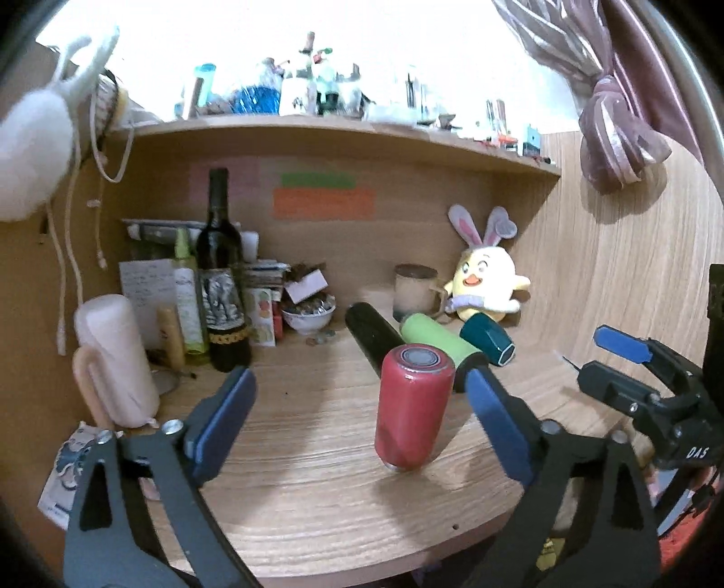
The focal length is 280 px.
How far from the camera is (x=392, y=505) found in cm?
19.8

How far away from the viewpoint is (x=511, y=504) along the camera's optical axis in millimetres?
180

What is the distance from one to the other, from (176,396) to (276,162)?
44.8 cm

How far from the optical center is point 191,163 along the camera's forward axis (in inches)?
16.99

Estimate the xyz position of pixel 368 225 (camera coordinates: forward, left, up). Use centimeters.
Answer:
(57.8, -1.3, 14.4)

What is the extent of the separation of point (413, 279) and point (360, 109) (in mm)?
343

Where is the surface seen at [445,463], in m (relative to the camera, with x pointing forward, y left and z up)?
(0.244, -0.089, -0.180)

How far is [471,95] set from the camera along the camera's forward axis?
51.3 centimetres

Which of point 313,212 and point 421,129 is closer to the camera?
point 421,129

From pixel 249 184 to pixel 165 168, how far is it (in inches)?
7.52

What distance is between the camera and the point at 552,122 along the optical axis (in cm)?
43.9

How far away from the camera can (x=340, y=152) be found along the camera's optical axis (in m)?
0.46

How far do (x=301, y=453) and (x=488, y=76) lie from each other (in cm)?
87.9

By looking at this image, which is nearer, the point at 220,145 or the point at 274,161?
the point at 220,145

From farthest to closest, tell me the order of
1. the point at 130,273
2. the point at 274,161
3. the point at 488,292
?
the point at 488,292 > the point at 274,161 > the point at 130,273

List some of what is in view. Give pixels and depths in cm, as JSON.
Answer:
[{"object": "desk", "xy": [317, 507], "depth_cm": 19.2}, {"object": "cup", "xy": [414, 407], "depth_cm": 20.0}]

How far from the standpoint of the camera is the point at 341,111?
12.72 inches

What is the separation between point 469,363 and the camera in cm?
35.1
